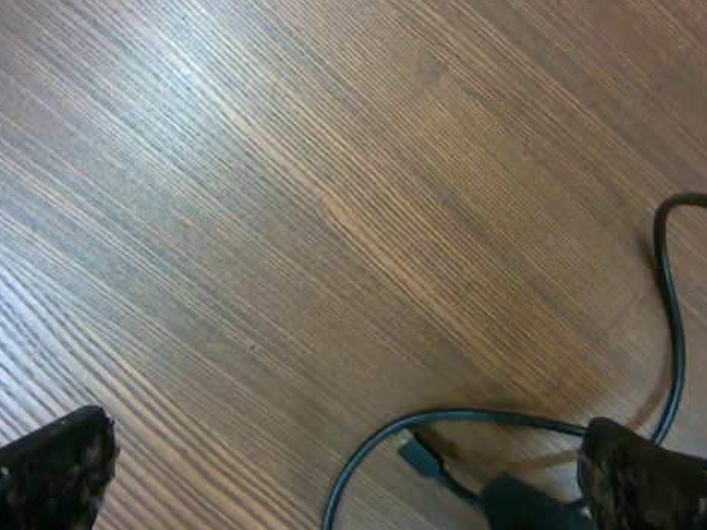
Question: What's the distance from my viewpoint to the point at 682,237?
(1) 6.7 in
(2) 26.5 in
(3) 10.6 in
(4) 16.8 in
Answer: (3)

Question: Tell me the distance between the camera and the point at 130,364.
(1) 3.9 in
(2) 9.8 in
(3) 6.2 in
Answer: (2)

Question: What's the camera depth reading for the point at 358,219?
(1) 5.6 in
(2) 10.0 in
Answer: (2)

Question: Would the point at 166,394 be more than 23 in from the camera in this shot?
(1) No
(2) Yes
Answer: (1)

